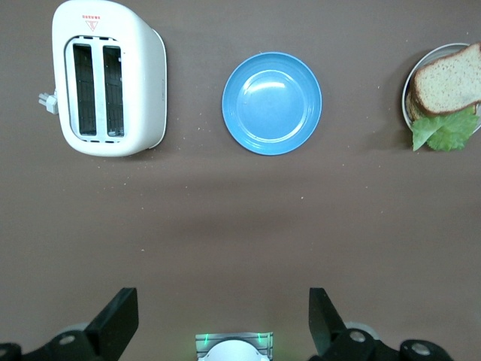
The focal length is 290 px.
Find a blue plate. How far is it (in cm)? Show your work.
Pixel: (272, 103)
Opposite edges: (272, 52), (272, 155)
Size in pixels = 155 - 52 = 103 px
Real size ≈ 19.9 cm
Depth = focal length * real size / size in pixels = 290 * 19.9 / 103 = 56.0 cm
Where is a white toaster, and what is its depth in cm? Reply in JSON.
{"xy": [109, 76], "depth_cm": 43.5}
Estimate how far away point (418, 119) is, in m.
0.587
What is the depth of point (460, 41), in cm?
58.9
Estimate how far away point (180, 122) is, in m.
0.600
